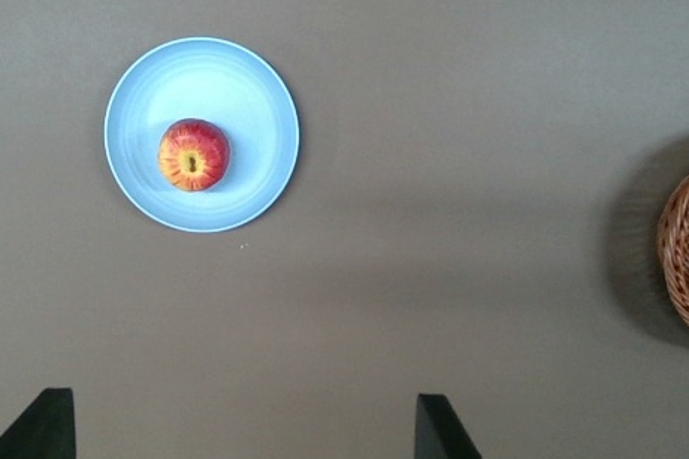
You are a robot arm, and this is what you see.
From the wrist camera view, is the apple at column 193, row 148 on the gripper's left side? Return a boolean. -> true
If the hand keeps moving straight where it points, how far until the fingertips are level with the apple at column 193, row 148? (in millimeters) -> 399 millimeters
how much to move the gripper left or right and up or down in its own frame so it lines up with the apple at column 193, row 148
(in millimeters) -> left: 76 millimeters / up: 84 millimeters
